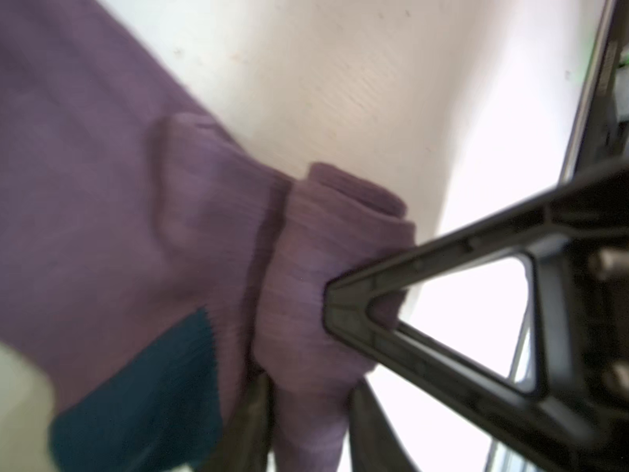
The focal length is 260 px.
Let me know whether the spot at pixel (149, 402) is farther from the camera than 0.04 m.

Yes.

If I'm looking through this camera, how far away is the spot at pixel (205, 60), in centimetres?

Around 8.7 cm.

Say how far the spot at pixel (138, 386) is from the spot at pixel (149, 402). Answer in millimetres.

Around 6 mm.

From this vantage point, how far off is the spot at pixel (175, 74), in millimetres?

Around 82 mm.

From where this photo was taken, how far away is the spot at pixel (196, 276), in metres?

Around 0.091 m.

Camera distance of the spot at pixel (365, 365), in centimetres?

Around 8.8 cm.

